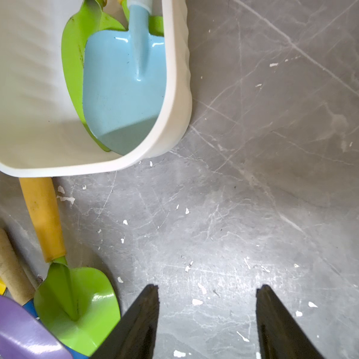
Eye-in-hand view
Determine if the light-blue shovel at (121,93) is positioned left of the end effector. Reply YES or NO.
YES

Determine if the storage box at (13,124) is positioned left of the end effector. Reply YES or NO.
YES

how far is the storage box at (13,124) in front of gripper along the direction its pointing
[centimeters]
10.3

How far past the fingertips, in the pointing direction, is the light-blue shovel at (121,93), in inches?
4.4

